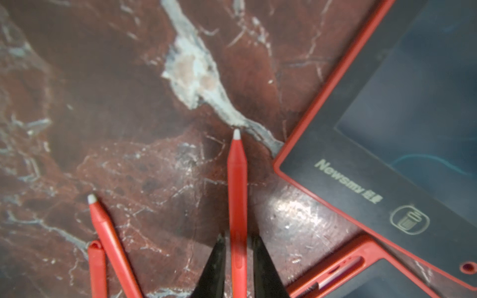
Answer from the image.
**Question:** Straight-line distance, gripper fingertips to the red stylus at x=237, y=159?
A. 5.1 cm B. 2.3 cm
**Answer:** A

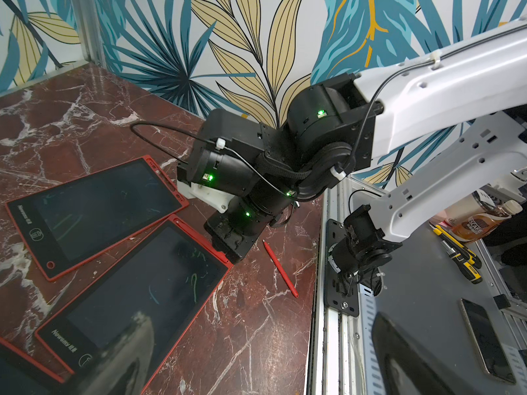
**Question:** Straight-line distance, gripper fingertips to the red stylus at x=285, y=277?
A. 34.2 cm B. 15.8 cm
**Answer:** A

